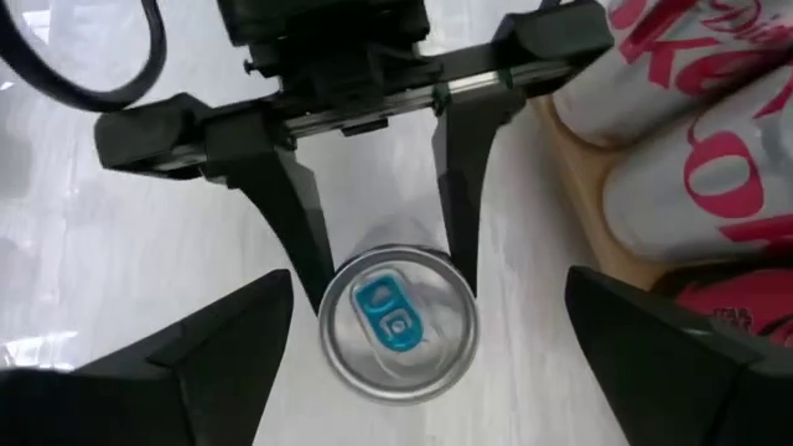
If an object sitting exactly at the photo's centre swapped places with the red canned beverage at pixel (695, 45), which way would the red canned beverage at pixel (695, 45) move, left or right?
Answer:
left
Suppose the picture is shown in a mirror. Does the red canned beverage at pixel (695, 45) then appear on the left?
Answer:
yes
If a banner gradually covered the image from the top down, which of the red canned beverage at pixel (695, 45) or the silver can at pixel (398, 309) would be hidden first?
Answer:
the red canned beverage
